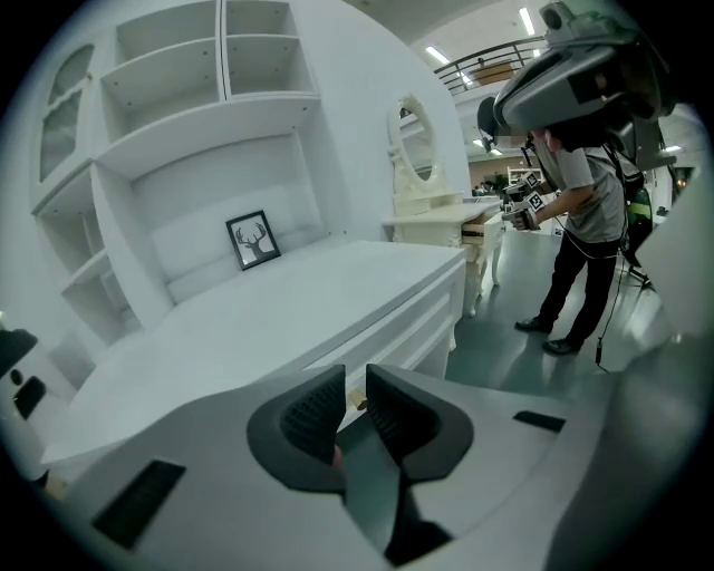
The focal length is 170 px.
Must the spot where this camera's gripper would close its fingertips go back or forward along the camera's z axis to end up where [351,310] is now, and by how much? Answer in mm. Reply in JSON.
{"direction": "forward", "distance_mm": 98}

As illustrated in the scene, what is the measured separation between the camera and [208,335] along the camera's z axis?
0.218 m

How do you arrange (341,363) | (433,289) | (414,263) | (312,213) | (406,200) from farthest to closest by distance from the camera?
(406,200)
(312,213)
(414,263)
(433,289)
(341,363)

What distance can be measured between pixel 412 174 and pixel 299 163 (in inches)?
29.88

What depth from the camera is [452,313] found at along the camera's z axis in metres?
0.331

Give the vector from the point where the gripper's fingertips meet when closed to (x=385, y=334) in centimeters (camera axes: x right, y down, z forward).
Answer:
(3.0, 1.4, 10.0)

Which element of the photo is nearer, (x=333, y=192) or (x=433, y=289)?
(x=433, y=289)

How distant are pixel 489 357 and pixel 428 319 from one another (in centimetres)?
97.6

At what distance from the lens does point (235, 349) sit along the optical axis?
0.175 meters

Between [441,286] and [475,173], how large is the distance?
14.586 ft

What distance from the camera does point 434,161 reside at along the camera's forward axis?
116.5 cm

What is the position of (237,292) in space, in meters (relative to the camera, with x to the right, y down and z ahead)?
(-0.307, 0.029, 0.382)

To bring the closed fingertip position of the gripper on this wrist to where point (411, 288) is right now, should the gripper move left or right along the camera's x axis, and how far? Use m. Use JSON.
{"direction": "right", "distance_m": 0.069}

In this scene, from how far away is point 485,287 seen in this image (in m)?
1.461

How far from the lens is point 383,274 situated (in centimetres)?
28.4

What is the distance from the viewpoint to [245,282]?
0.445m

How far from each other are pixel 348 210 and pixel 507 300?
1.579m

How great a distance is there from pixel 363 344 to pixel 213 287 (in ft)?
2.063

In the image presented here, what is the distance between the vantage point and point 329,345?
0.169m

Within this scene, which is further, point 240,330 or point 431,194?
point 431,194

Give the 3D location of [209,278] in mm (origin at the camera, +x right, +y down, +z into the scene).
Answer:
(-557, -13, 520)

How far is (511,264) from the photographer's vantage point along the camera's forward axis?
1.715m

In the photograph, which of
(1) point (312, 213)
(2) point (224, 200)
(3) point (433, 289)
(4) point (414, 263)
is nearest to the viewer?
(3) point (433, 289)

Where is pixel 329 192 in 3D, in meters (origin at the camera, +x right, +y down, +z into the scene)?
(-0.103, -0.350, 0.609)

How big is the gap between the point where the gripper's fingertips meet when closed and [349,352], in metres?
0.076

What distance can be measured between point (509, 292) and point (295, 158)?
197.8cm
